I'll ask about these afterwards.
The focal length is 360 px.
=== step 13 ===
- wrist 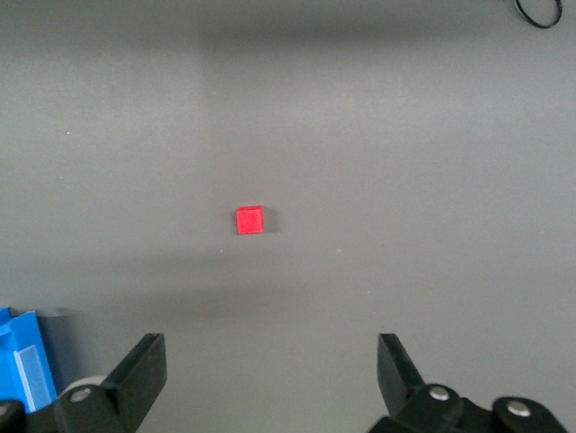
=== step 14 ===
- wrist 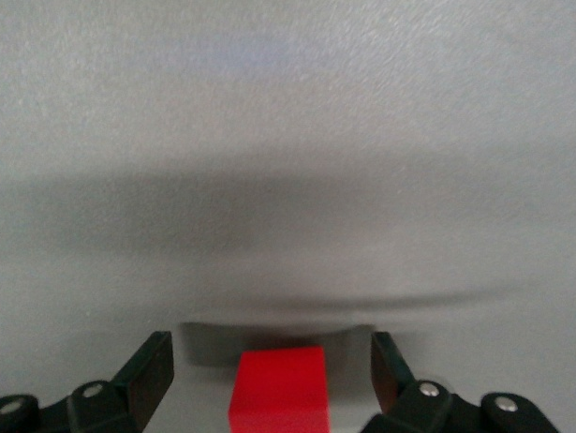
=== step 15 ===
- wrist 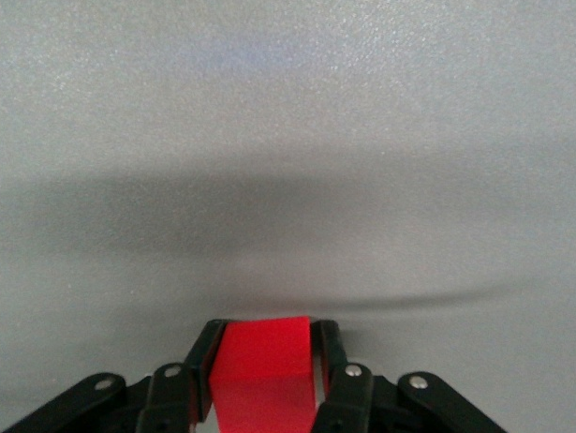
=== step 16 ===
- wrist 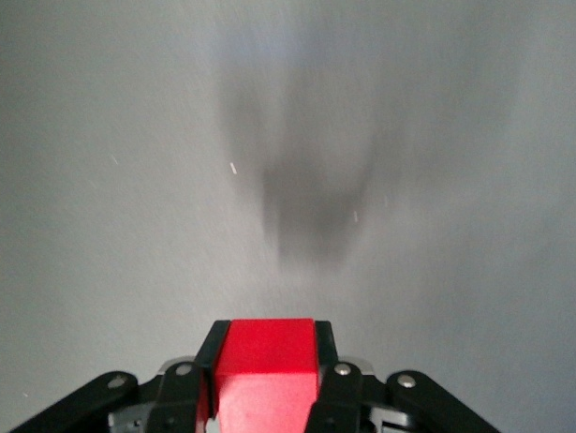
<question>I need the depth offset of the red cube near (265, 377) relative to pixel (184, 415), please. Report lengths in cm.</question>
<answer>Roughly 2.8 cm</answer>
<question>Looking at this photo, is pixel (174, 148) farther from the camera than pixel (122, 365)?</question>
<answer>Nope</answer>
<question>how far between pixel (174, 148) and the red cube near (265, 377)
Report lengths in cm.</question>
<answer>Roughly 12.4 cm</answer>
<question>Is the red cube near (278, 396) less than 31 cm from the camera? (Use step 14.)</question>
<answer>Yep</answer>
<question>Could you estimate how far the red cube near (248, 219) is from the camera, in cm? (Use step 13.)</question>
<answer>Roughly 55.2 cm</answer>
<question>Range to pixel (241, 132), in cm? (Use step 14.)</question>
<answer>Roughly 13.1 cm</answer>
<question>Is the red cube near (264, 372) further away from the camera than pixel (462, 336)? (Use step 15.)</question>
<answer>Nope</answer>
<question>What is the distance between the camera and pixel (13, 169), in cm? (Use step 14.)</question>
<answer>Roughly 13.4 cm</answer>
